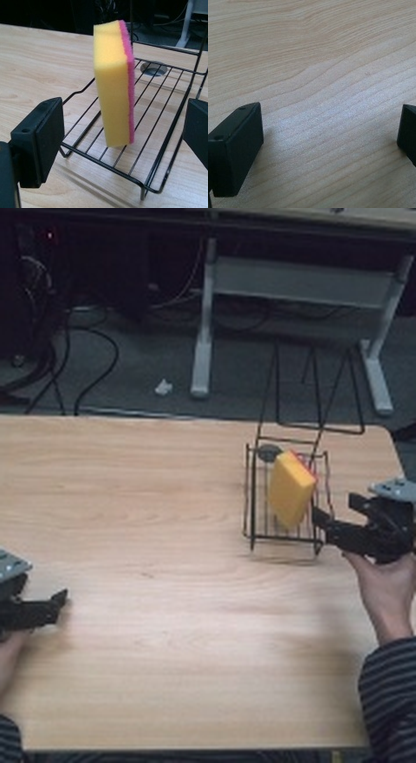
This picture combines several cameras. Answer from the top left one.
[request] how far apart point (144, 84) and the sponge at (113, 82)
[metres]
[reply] 0.192 metres
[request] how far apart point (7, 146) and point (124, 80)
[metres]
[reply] 0.095 metres
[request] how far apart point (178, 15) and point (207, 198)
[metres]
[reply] 1.719 metres
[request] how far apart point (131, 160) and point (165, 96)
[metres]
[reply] 0.123 metres
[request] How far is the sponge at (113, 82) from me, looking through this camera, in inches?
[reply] 5.6 inches
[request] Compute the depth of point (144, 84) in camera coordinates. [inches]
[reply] 12.8 inches
